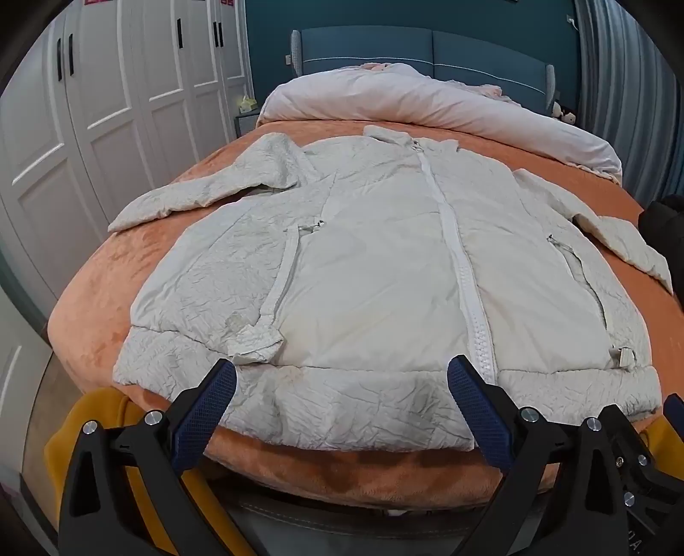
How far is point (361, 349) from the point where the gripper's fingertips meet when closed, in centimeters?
3.4

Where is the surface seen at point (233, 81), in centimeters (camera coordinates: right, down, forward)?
(-77.9, -145.5, 131.1)

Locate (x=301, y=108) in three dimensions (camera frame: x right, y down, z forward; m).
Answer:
(-0.165, -0.703, 0.852)

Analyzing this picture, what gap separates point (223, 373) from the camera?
0.318 ft

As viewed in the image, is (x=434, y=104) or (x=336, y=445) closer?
(x=336, y=445)

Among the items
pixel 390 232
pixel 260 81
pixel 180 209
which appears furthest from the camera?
pixel 260 81

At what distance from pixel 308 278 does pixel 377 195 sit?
0.643 feet

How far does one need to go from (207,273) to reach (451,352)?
0.745 feet

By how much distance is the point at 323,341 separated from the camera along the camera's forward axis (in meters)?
0.170

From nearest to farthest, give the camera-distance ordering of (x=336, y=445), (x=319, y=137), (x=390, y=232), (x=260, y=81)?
(x=336, y=445) < (x=390, y=232) < (x=319, y=137) < (x=260, y=81)

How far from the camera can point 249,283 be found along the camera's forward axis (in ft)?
0.748

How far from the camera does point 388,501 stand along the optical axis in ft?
0.424

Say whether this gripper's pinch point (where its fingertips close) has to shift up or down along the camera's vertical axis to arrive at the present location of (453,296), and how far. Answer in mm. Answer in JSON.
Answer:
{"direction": "up", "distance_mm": 28}

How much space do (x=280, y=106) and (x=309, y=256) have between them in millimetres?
965

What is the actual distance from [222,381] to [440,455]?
13.6cm

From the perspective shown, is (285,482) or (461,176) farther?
(461,176)

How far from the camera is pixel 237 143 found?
0.679 meters

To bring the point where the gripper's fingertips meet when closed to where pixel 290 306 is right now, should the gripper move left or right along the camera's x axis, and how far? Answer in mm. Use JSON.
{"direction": "left", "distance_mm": 41}

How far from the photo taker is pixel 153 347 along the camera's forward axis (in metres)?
0.171

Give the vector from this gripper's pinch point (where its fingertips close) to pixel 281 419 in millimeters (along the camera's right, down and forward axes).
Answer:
(-36, 41, 5)

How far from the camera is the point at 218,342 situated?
7.04 inches

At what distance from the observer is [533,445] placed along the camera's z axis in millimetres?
49

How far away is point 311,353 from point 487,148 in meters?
0.811

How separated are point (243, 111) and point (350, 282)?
196.9 centimetres

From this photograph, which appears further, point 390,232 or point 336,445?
point 390,232

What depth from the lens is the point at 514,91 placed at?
110.9 centimetres

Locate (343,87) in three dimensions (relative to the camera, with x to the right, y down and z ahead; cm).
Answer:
(-0.2, -75.4, 78.2)
